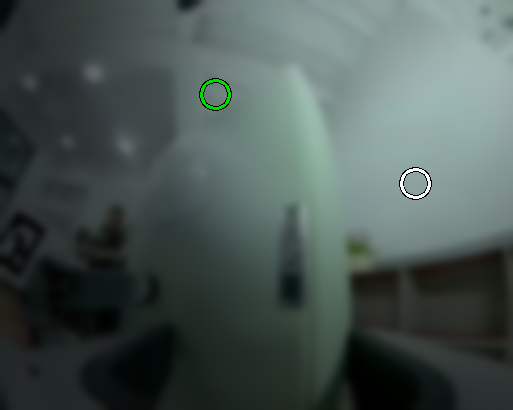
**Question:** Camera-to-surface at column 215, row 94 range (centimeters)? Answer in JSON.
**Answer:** {"answer_cm": 180.2}

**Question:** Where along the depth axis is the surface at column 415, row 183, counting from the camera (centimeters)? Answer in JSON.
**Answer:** {"answer_cm": 59.4}

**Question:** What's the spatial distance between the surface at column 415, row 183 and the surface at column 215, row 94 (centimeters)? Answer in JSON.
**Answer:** {"answer_cm": 196.3}

